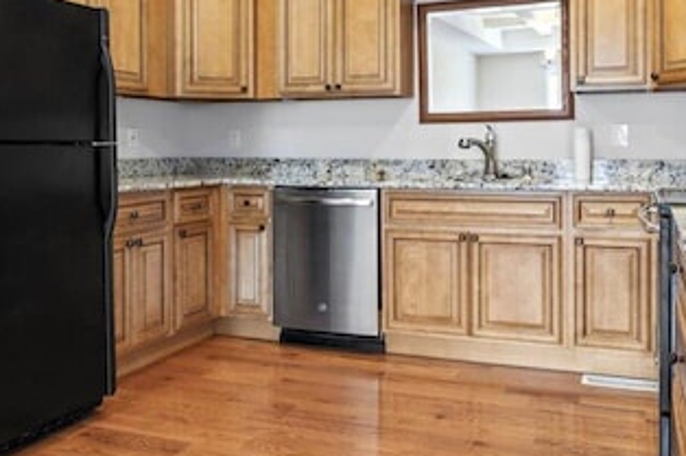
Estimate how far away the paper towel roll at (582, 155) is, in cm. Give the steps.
Edges: (583, 126), (582, 185)
Actual size ≈ 30.6 cm
Apparent size = √((583 - 582)² + (185 - 126)²) = 59 px
Focal length ≈ 750 px
Distance from the camera = focal length · actual size / apparent size = 750 · 30.6 / 59 = 389.0 cm
